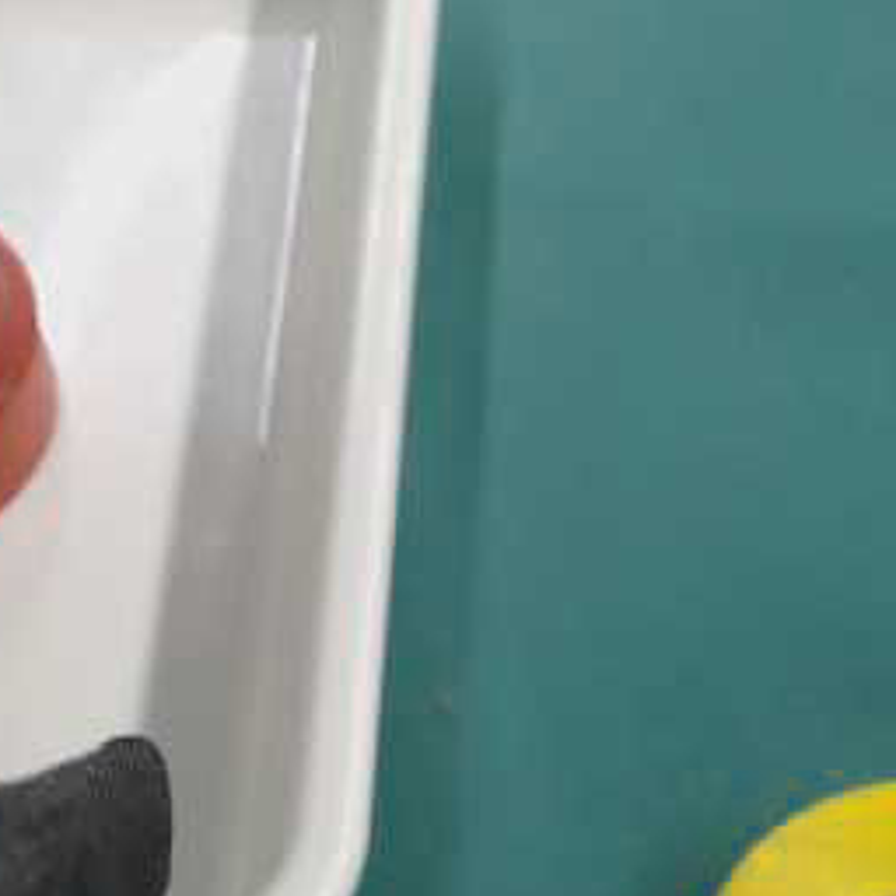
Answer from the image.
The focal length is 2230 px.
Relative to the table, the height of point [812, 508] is 0 in.
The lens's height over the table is 12 in.
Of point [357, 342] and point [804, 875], point [357, 342] is higher.
